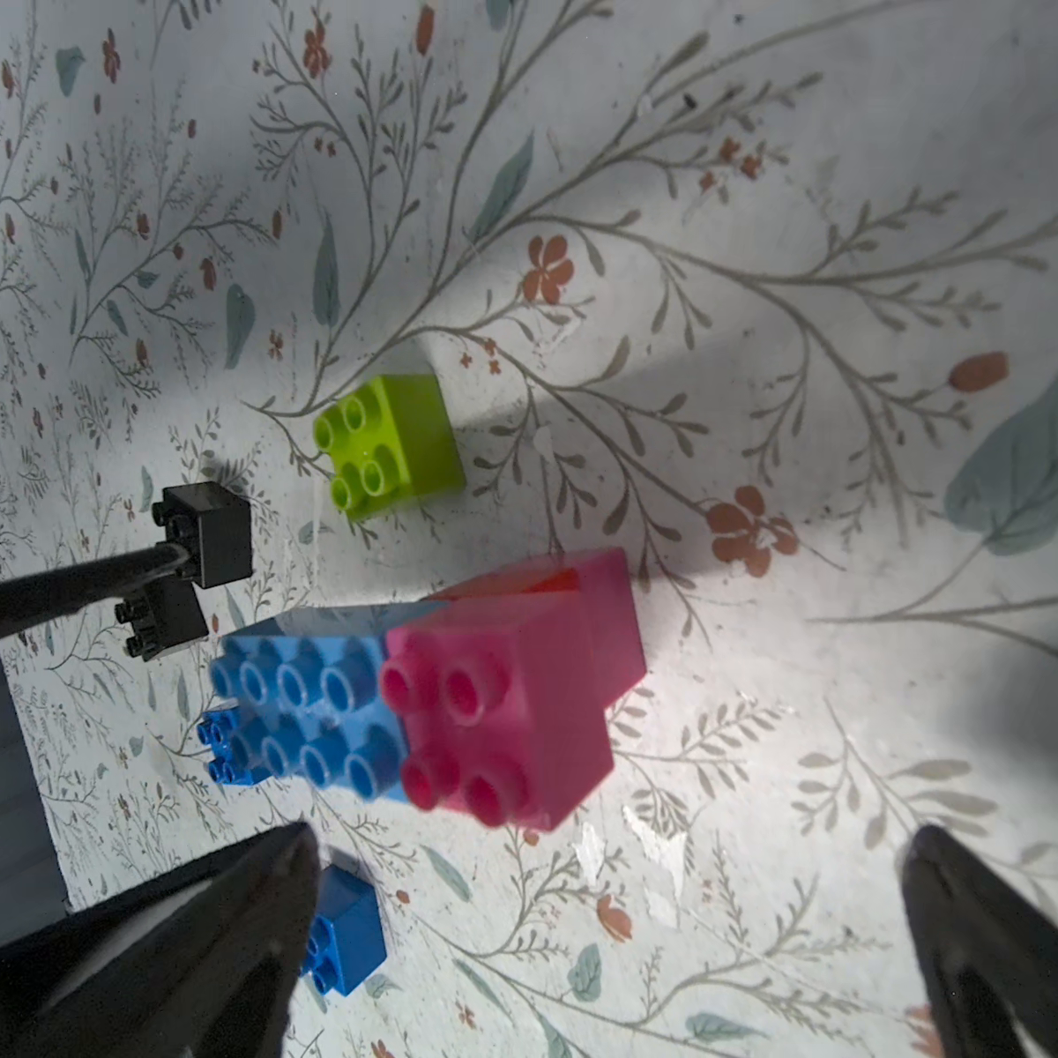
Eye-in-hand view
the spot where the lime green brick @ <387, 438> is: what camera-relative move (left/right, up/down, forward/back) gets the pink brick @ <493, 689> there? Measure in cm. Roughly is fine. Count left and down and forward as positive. 4, -4, 7
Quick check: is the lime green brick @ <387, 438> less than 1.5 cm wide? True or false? false
